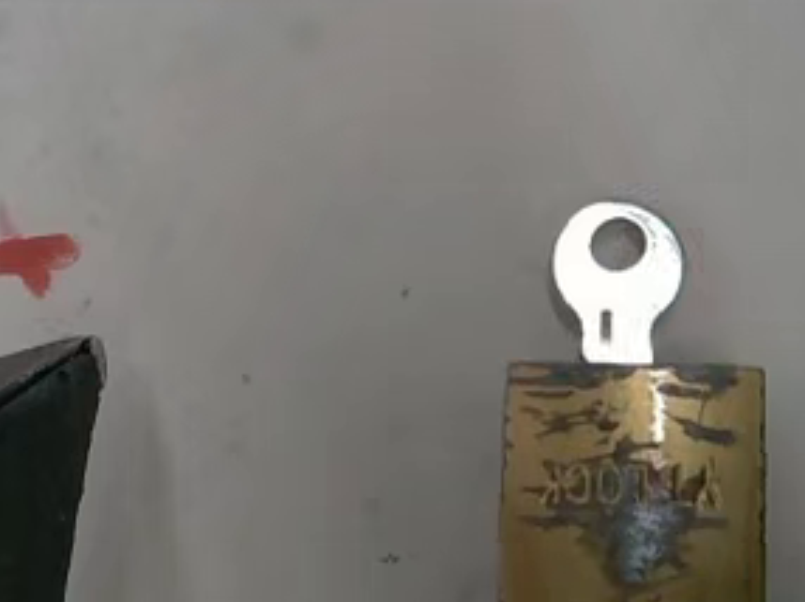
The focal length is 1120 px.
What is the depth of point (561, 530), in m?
0.092
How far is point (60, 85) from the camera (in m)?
0.122
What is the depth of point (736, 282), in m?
0.102
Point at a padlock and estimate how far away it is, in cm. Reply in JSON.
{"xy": [629, 457], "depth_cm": 9.2}
